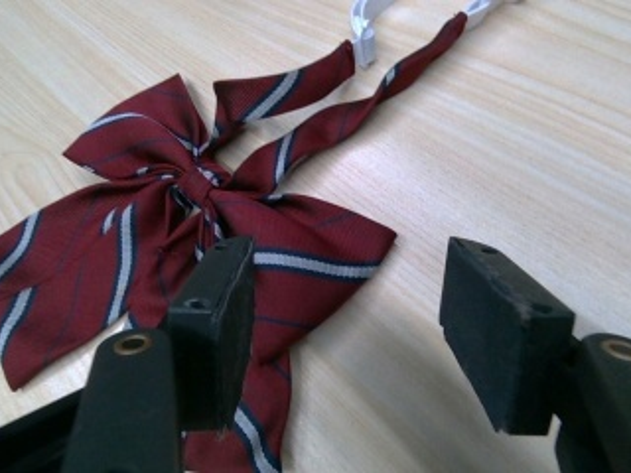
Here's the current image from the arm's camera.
Between the spot at pixel (129, 302) and the spot at pixel (196, 91), the lens is nearest to the spot at pixel (129, 302).
Measured from the camera, the spot at pixel (385, 77) sits behind the spot at pixel (243, 215) by 0.9 inches.
Comparing how far the spot at pixel (148, 385) and the spot at pixel (369, 385) are from the camera, the farther is the spot at pixel (369, 385).
The spot at pixel (243, 215) and the spot at pixel (148, 385) are 3.4 inches apart.
